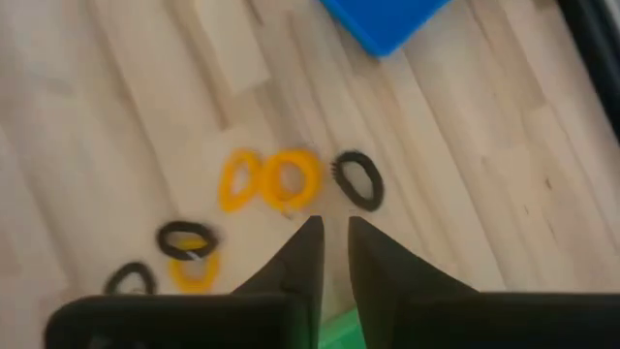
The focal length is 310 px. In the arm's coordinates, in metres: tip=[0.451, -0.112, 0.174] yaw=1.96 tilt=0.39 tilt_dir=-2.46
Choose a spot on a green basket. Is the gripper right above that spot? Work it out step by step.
Green basket: at (345, 323)
Going straight down, the gripper lands at: (341, 199)
Gap right in the picture: about 0.003 m
Gap up in the picture: about -0.104 m
Picture right, in the arm's axes = (cos(yaw), sin(yaw)) = (cos(1.96), sin(1.96)) = (-0.379, 0.925)
Picture up, in the arm's axes = (-sin(yaw), cos(yaw)) = (-0.925, -0.379)
Move = gap right * picture right + gap up * picture up = 0.003 * (-0.379, 0.925) + (-0.104) * (-0.925, -0.379) = (0.095, 0.042) m
Goal = tip + move = (0.451, -0.112) + (0.095, 0.042) = (0.546, -0.070) m
Distance to move = sqrt(0.095^2 + 0.042^2) = 0.104 m
Lined up (within 0.02 m)? 0.104 >= 0.02, so no
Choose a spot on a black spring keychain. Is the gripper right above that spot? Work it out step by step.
Black spring keychain: at (366, 204)
Going straight down, the gripper lands at: (341, 199)
Gap right in the picture: about 0.022 m
Gap up in the picture: about -0.004 m
Picture right, in the arm's axes = (cos(yaw), sin(yaw)) = (cos(1.96), sin(1.96)) = (-0.379, 0.925)
Picture up, in the arm's axes = (-sin(yaw), cos(yaw)) = (-0.925, -0.379)
Move = gap right * picture right + gap up * picture up = 0.022 * (-0.379, 0.925) + (-0.004) * (-0.925, -0.379) = (-0.005, 0.022) m
Goal = tip + move = (0.451, -0.112) + (-0.005, 0.022) = (0.446, -0.090) m
Distance to move = sqrt((-0.005)^2 + 0.022^2) = 0.023 m
Lined up (within 0.02 m)? 0.023 >= 0.02, so no
